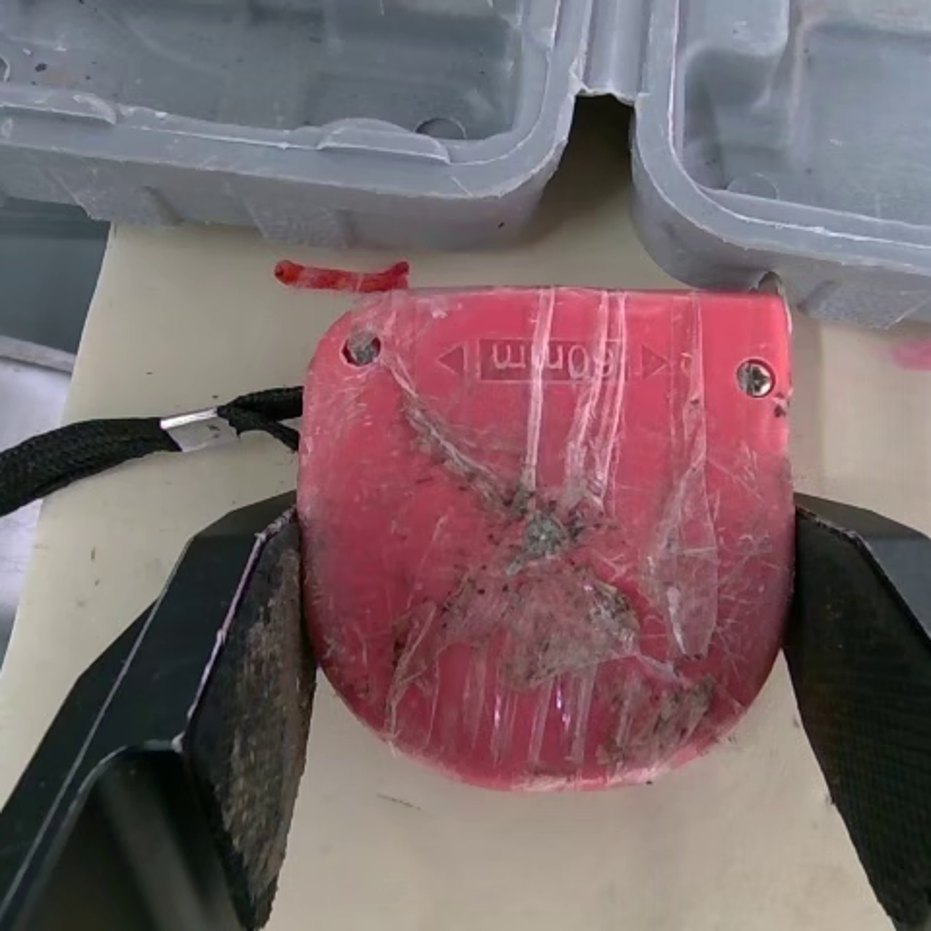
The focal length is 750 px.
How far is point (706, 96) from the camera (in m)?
0.110
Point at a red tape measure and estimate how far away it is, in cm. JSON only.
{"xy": [547, 526], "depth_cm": 8.6}
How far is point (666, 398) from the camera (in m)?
0.089
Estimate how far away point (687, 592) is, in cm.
8.5
